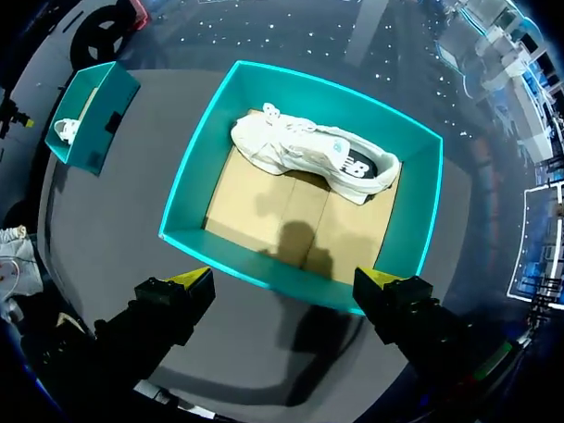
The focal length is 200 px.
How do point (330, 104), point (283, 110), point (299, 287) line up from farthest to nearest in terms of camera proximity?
1. point (283, 110)
2. point (330, 104)
3. point (299, 287)

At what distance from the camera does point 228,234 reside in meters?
0.363

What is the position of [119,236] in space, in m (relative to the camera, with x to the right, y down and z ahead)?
(-0.419, 0.072, 0.375)

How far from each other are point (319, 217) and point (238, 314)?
0.258 m

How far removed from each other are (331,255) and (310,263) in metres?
0.041

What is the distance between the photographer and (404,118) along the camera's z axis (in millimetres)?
238

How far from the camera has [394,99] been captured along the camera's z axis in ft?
1.247

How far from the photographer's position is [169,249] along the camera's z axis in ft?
1.221

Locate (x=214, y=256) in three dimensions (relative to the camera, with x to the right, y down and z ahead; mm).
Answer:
(-88, 60, 243)

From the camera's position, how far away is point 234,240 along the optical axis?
1.188 feet

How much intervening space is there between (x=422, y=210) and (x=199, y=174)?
0.361 metres

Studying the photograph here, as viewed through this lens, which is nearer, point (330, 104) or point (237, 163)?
point (330, 104)

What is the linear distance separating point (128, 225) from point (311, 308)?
0.466m

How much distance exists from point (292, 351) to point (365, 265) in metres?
0.250

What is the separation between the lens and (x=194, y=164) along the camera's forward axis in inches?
10.18

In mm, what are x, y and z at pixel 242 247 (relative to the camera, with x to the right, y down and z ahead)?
(-73, 67, 354)

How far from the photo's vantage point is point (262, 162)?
338 mm

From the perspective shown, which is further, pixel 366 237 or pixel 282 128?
pixel 366 237

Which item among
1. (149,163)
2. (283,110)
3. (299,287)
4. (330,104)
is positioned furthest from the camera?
(149,163)

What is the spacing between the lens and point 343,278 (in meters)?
0.355

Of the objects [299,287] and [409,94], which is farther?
[409,94]

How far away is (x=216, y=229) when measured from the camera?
363 millimetres

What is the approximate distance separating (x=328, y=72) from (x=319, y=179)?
0.283 meters
